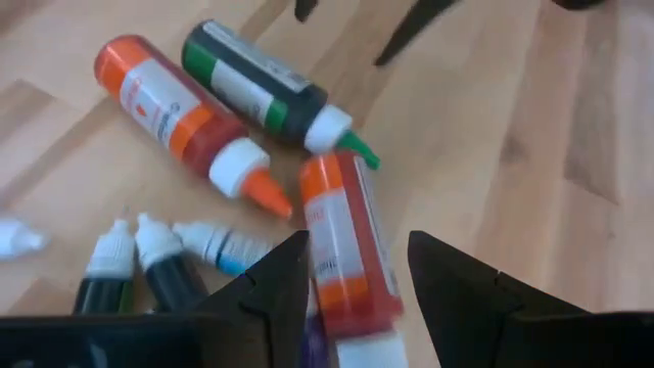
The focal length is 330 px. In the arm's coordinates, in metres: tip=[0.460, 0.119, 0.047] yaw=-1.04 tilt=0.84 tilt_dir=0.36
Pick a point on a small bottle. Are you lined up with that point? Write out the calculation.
Small bottle: at (362, 308)
Spot straight below the gripper: (342, 262)
Error right in the image ≈ 0.007 m
Error up in the image ≈ -0.017 m
Image right, in the arm's axes = (cos(yaw), sin(yaw)) = (cos(-1.04), sin(-1.04)) = (0.506, -0.862)
Image up, in the arm's axes = (-sin(yaw), cos(yaw)) = (0.862, 0.506)
Move = error right × image right + error up × image up = 0.007 × (0.506, -0.862) + (-0.017) × (0.862, 0.506) = (-0.011, -0.015) m
Target = tip + move = (0.460, 0.119) + (-0.011, -0.015) = (0.449, 0.104) m
Distance to move = √((-0.011)² + (-0.015)²) = 0.019 m
Lined up (within 0.02 m)? 0.019 < 0.02, so yes
